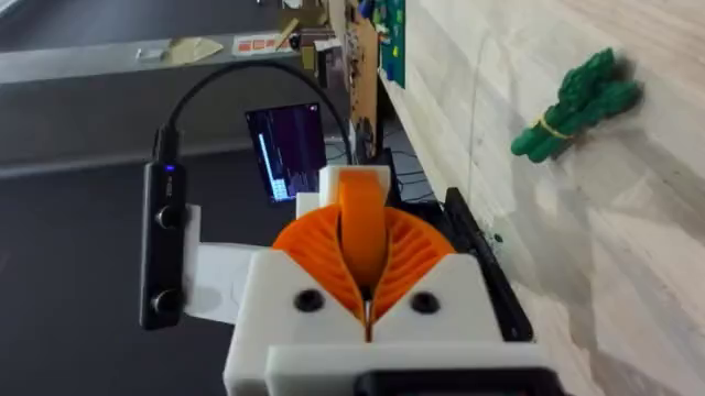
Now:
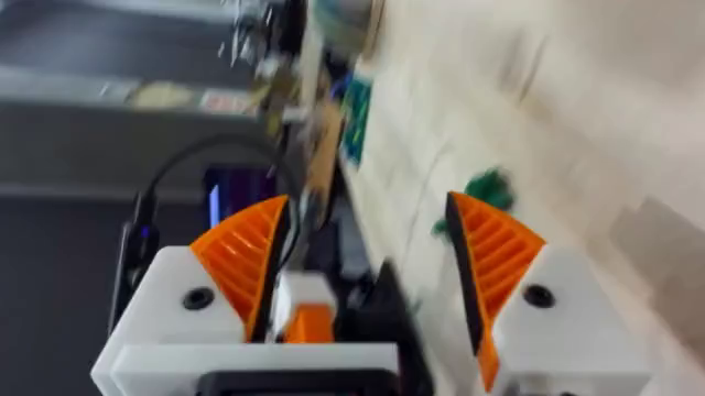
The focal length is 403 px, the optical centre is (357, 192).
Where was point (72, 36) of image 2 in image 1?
[97, 2]
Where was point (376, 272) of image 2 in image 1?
[441, 206]
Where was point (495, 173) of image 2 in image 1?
[609, 58]
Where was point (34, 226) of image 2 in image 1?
[109, 193]
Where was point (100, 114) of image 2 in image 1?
[141, 77]
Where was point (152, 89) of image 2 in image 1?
[184, 43]
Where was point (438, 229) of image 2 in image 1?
[518, 150]
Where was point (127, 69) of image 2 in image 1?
[155, 26]
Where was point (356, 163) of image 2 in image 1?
[400, 81]
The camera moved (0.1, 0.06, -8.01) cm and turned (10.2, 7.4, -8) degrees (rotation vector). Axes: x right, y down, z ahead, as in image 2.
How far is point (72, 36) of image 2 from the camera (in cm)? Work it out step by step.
Match in image 1: (97, 2)
Lens distortion: small
With the camera's turn undone = (97, 2) rotated by (-10.2, -7.4, 8) degrees = (66, 34)
Shift in x = 66 - 72 = -6 px, too small to triangulate
Depth: about 448.5 cm
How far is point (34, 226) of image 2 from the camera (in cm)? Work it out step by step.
Match in image 1: (109, 193)
Lens distortion: small
With the camera's turn undone = (109, 193) rotated by (-10.2, -7.4, 8) degrees = (25, 227)
Shift in x = 25 - 34 = -9 px, too small to triangulate
Depth: about 302.7 cm
